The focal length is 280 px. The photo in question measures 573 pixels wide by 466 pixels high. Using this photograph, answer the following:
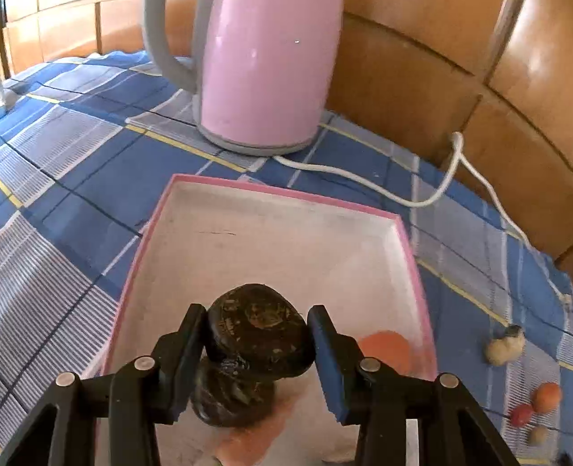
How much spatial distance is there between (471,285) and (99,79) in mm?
634

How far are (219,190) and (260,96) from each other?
0.102 meters

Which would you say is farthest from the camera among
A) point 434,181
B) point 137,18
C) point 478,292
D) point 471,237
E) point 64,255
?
point 137,18

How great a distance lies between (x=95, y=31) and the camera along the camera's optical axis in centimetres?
40.4

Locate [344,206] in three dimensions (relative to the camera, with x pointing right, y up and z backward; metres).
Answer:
(0.047, 0.022, -0.218)

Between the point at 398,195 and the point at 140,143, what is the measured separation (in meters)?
0.294

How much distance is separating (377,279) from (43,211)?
297mm

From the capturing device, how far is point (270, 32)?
0.611ft

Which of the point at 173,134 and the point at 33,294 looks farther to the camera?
the point at 173,134

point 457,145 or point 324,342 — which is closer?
point 324,342

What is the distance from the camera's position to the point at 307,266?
0.201 m

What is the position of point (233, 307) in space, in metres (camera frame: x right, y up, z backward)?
(-0.020, -0.029, -0.104)

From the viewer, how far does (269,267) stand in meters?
0.194

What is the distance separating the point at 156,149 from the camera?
25.3cm

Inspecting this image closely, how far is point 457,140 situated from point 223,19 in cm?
27.7

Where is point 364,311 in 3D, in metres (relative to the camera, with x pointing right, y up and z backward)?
(0.058, -0.056, -0.189)

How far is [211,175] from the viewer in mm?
244

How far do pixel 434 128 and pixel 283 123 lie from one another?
25.7 cm

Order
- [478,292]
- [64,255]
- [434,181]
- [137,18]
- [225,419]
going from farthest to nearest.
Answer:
[137,18] > [434,181] > [478,292] > [64,255] > [225,419]

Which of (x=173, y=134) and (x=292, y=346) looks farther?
(x=173, y=134)

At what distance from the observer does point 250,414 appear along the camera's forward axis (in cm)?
11.6

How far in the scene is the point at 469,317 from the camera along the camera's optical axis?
22.0 cm

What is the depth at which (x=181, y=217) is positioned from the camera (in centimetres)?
20.0
